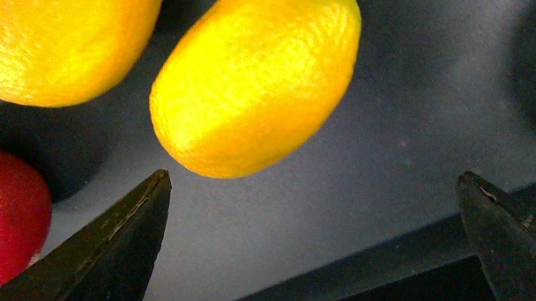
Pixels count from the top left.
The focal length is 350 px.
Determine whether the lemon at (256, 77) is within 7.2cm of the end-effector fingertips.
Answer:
Yes.
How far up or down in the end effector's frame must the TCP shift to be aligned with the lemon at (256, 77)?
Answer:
Up by 3.1cm.
